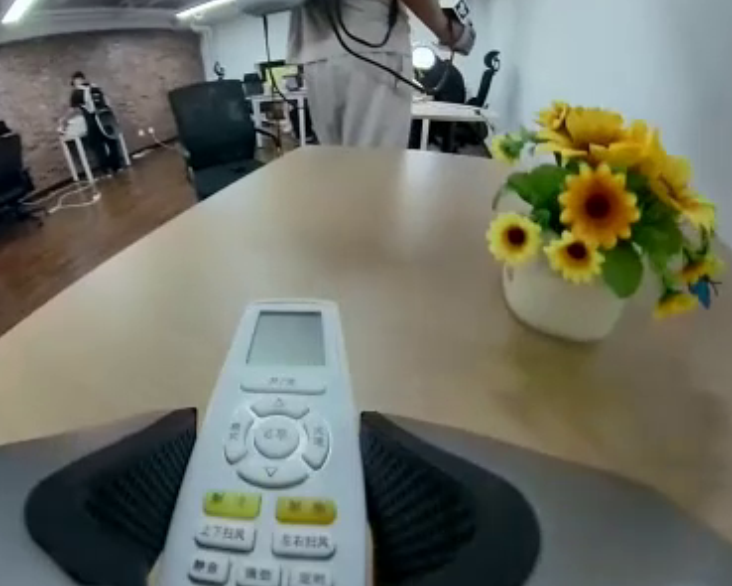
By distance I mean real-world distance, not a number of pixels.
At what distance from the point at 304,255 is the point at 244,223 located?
0.12 metres

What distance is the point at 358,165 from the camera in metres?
0.62

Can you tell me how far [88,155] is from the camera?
2628mm

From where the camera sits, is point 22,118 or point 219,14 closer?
point 22,118

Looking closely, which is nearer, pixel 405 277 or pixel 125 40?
pixel 405 277

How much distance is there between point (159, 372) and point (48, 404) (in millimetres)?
100

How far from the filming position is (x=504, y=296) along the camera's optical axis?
0.30m

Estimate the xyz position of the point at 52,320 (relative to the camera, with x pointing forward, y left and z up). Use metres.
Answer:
(0.202, 0.317, -0.037)

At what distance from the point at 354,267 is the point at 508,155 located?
0.633 feet

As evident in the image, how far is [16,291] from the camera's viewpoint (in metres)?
1.04

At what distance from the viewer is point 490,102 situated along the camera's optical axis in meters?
2.69

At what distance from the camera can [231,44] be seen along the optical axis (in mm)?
3900

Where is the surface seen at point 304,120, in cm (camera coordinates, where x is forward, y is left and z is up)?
(326.5, 66.9, 211.5)

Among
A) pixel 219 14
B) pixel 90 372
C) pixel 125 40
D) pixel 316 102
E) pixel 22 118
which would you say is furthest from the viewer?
pixel 219 14

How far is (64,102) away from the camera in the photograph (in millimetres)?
2174

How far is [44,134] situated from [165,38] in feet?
9.20

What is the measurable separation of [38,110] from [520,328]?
4.95 metres

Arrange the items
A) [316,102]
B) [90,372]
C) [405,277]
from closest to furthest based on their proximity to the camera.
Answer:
[90,372] → [405,277] → [316,102]

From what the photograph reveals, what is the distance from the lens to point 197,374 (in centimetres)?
19.5

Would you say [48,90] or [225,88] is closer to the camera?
[225,88]

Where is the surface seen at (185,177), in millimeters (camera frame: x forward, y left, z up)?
(2560, 1818, 1200)

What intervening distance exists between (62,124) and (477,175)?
4.82m

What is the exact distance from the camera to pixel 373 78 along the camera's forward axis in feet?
2.49
